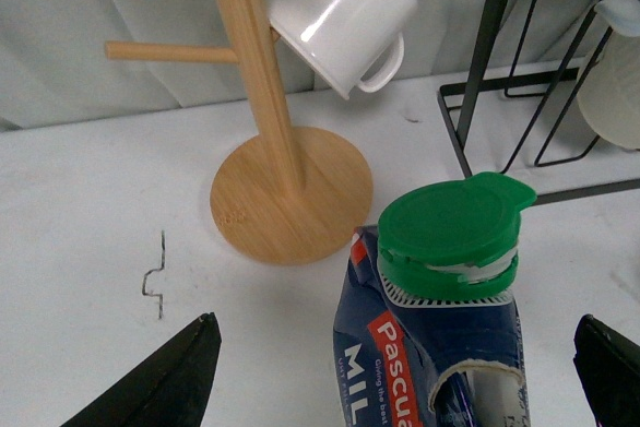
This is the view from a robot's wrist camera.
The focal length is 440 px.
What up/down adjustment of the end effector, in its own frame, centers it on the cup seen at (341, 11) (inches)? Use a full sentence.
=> The tool-frame vertical offset from the gripper line to the cup seen at (341, 11) comes out to 2.1 inches up.
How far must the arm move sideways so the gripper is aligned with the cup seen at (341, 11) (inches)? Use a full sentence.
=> The off-center distance of the cup seen at (341, 11) from the gripper centerline is 0.5 inches left.
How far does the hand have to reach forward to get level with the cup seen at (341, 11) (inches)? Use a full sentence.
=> Along where the gripper points, the separation between its tips and the cup seen at (341, 11) is 6.6 inches.
